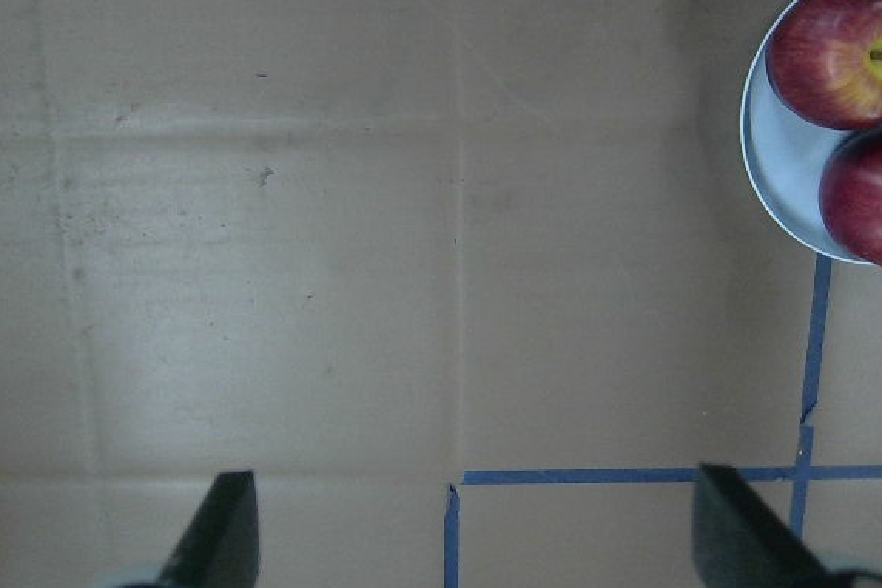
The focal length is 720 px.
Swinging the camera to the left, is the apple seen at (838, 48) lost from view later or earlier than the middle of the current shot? Earlier.
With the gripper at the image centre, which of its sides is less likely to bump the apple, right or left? Left.
